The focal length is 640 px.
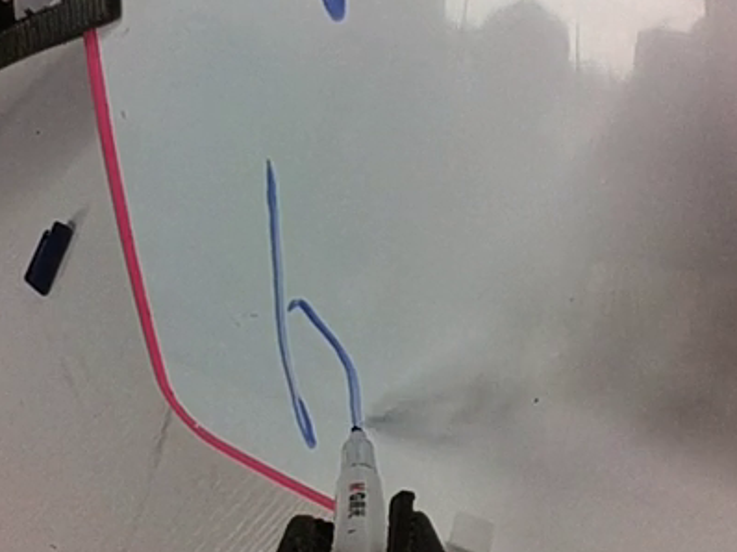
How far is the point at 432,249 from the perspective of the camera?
0.423 ft

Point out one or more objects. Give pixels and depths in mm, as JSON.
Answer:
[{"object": "marker", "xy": [358, 489], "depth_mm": 95}]

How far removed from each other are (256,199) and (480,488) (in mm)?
94

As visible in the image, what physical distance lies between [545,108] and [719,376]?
6.1 centimetres

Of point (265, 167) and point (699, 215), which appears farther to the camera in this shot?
point (265, 167)

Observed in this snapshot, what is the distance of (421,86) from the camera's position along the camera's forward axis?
0.11 metres

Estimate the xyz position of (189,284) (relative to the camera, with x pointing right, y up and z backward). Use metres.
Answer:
(-0.052, -0.003, -0.182)

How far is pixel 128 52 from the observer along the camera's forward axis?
146 mm

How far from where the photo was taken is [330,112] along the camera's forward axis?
12.4 centimetres

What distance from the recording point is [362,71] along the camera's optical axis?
115mm

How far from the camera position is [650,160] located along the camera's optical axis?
96 millimetres

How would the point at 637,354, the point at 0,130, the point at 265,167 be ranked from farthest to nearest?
the point at 0,130
the point at 265,167
the point at 637,354

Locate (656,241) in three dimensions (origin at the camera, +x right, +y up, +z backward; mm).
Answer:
(50, 5, -103)

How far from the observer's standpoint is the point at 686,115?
89 mm

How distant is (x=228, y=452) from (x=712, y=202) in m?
0.19

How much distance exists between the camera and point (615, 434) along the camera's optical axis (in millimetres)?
129

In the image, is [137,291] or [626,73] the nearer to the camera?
[626,73]

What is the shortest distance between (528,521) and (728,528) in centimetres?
5.3
